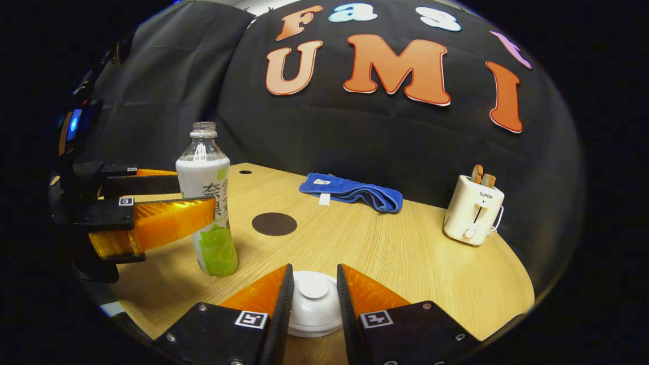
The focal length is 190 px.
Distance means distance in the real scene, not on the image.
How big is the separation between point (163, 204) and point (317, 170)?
61.9 cm

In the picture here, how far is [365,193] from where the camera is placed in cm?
50.8

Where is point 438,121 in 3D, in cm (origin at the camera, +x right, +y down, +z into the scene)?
(35.0, -21.2, 43.8)

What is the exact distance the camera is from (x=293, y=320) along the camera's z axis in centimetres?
9.1

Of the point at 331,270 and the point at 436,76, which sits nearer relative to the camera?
the point at 331,270

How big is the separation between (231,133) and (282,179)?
45.8 cm

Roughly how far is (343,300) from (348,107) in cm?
60.6

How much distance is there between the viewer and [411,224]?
407 mm

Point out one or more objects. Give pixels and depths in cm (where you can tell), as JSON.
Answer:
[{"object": "white toaster", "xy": [473, 208]}, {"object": "dark round coaster", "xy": [274, 224], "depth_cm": 34.7}, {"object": "white teacup lid", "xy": [313, 301], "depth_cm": 10.7}, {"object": "folded blue towel", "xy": [352, 191], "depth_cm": 52.4}]

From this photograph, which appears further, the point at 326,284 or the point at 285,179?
the point at 285,179

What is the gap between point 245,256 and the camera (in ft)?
0.768

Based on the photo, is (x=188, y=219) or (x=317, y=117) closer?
(x=188, y=219)

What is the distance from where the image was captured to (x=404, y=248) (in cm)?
30.1

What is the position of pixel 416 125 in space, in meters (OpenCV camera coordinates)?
(0.287, -0.199, 0.481)

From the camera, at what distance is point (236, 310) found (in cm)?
6.0

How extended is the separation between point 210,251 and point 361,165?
54.6 cm

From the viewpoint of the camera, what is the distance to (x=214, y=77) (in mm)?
689

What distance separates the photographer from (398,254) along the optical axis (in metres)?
0.280
